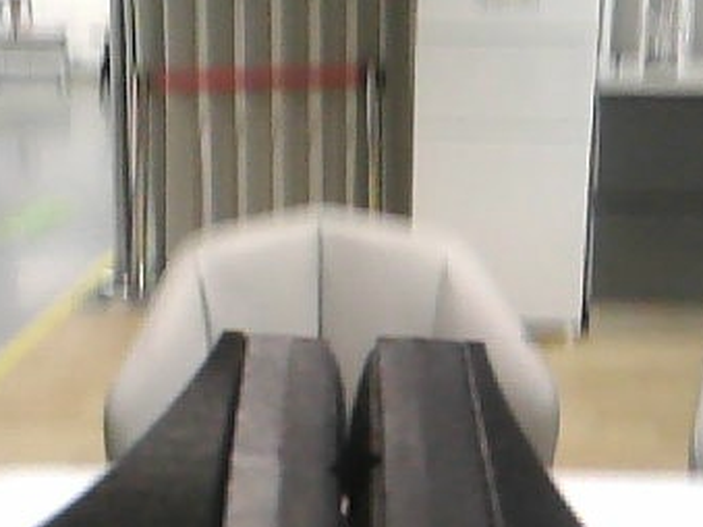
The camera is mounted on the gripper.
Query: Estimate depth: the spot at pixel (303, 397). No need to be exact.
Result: 4 inches.
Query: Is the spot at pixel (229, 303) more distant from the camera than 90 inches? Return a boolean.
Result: False
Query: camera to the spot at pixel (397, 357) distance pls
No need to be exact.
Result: 4 inches.
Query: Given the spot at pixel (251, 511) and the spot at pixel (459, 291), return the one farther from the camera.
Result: The spot at pixel (459, 291).
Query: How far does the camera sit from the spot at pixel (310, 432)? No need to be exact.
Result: 4 inches.
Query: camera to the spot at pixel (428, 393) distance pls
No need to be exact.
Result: 4 inches.
